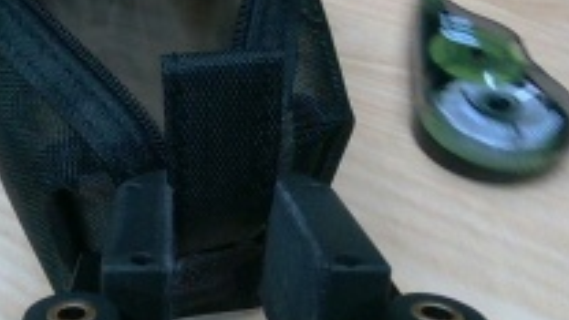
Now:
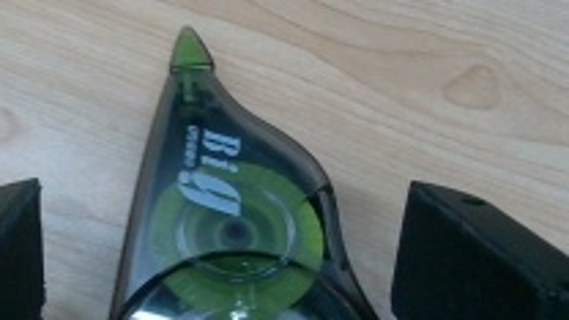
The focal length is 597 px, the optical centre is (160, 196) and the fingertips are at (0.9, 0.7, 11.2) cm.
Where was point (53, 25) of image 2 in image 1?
out of view
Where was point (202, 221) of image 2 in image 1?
[458, 49]
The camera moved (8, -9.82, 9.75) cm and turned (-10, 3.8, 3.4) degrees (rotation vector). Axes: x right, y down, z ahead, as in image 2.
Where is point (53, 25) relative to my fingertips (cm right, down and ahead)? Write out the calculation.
Same point in image 1: out of view, so can't triangulate
Depth ~ 14.8 cm
Right of the camera = (x - centre x) * depth / focal length = (53 - 160) * 14.8 / 597 = -2.7 cm
Down from the camera = (y - centre y) * depth / focal length = (25 - 196) * 14.8 / 597 = -4.2 cm
Offset = (right, down, depth) - fingertips = (-2.7, -4.2, 14.8) - (0.9, 0.7, 11.2) = (-3.6, -4.9, 3.6) cm
Between the fingers? no
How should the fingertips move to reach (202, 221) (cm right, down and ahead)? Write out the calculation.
Same point in image 1: (458, 49)
Lens distortion: small
Without the rotation = (458, 49) rotated by (10, -3.8, -3.4) degrees = (414, -78)
Disparity in y = -78 - 221 = -299 px
Pixels from centre = -78 - 196 = -274 px
Depth = (focal length * move down - pixels from centre * move ahead) / disparity = (597 * (-9.82) - (-274) * 9.75) / (-299) = (-5862.54 - (-2671.5)) / (-299) = -3191.04 / (-299) = 10.7 cm
Right of the camera = (x - centre x) * depth / focal length = (202 - 160) * 10.7 / 597 = 0.8 cm
Down from the camera = (y - centre y) * depth / focal length = (221 - 196) * 10.7 / 597 = 0.4 cm
Offset = (right, down, depth) - fingertips = (0.8, 0.4, 10.7) - (0.9, 0.7, 11.2) = (-0.1, -0.3, -0.5) cm
Between the fingers? yes
